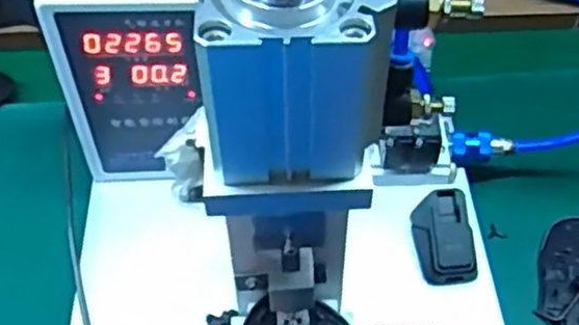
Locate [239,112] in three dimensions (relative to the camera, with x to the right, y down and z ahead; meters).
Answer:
(-0.018, -0.019, 0.278)

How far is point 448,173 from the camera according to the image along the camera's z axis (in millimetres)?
591

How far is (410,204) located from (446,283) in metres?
0.072

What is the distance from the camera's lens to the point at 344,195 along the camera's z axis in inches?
12.16

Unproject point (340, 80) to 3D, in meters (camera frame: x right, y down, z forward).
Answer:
(0.019, -0.030, 0.263)

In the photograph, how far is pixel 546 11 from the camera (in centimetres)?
76.8

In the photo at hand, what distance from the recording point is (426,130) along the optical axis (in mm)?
560

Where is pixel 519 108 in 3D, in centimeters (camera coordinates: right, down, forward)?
(22.7, -5.3, 70.4)

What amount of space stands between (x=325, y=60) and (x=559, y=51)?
0.599 m

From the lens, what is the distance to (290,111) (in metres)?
0.276

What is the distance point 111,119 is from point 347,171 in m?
0.288

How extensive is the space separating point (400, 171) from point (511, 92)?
0.702 feet

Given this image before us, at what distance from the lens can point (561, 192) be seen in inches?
24.44

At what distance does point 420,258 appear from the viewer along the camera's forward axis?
55.0 centimetres

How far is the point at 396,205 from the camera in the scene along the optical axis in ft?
1.883

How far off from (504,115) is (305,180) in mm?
441

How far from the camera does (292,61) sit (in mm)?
254

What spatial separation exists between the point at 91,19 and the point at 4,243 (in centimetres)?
21.5
